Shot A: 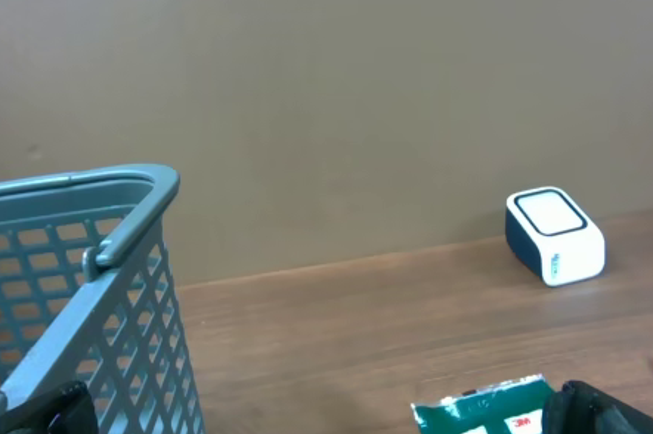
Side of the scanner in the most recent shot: right.
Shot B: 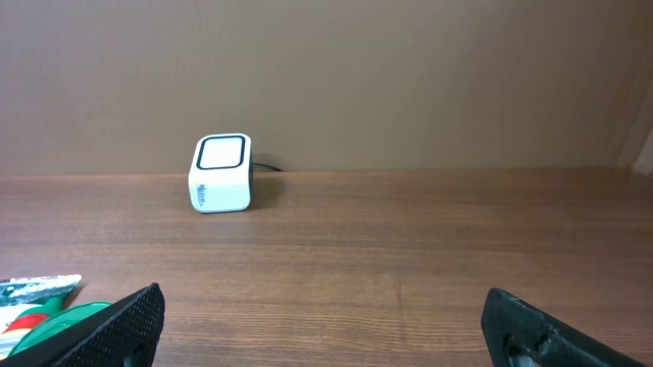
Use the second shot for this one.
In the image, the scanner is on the left.
